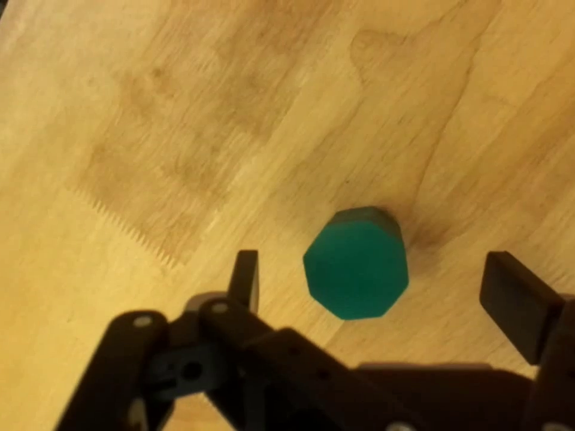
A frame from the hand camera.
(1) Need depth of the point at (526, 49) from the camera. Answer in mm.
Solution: About 170 millimetres from the camera.
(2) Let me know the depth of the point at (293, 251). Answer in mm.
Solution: 205 millimetres from the camera.
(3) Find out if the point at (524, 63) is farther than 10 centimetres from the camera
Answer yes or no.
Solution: yes
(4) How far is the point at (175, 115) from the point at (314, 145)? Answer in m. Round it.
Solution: About 0.07 metres apart.
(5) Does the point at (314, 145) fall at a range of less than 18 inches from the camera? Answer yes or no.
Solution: yes
